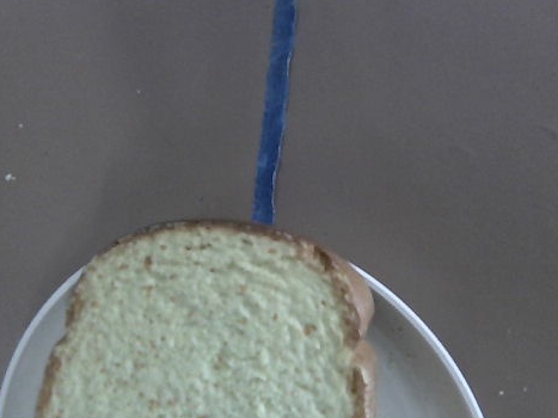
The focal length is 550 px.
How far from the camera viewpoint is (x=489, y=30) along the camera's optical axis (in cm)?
20.7

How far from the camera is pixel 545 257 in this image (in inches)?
8.06

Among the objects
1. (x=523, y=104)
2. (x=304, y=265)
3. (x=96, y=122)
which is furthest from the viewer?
(x=96, y=122)

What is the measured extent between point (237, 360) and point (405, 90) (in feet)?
0.40

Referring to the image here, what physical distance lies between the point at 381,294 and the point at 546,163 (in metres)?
0.08

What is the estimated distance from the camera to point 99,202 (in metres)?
0.25

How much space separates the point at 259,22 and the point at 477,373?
16.6 centimetres

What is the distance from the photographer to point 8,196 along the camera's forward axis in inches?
10.40

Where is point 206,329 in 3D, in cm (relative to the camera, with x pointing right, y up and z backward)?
(-2.3, -3.8, -17.8)

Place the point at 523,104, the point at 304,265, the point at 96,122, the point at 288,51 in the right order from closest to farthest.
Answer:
the point at 304,265 < the point at 523,104 < the point at 288,51 < the point at 96,122

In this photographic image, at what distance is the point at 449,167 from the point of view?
21.2cm

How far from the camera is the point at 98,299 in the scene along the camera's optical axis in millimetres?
188

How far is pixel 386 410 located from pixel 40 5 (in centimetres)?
23.4

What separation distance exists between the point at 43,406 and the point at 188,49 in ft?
0.49

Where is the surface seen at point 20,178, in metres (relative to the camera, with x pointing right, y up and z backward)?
(-0.120, 0.014, -0.262)

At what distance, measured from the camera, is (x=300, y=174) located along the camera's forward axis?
22.7cm

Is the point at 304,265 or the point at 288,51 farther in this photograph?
the point at 288,51

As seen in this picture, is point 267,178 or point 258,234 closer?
point 258,234

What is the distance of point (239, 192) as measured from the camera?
0.23m

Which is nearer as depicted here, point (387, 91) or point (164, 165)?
point (387, 91)

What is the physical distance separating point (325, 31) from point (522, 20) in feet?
0.25

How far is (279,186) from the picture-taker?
0.23m

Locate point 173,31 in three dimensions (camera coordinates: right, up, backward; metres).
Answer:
(-0.045, 0.077, -0.240)
